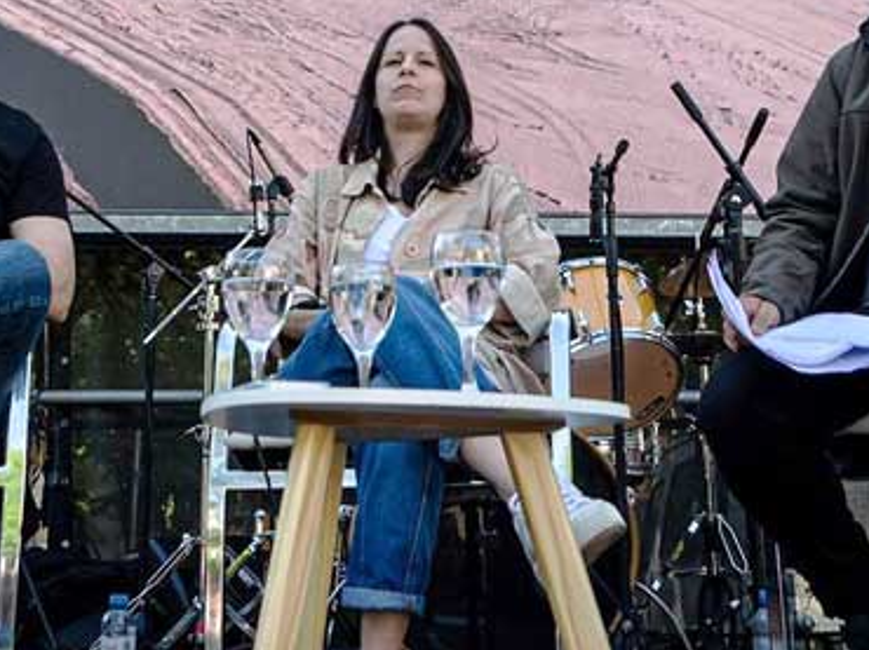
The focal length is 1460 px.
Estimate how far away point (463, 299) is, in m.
1.477
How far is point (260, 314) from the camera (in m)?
1.549
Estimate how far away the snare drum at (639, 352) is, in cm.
318.2
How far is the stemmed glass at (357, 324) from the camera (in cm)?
145.4
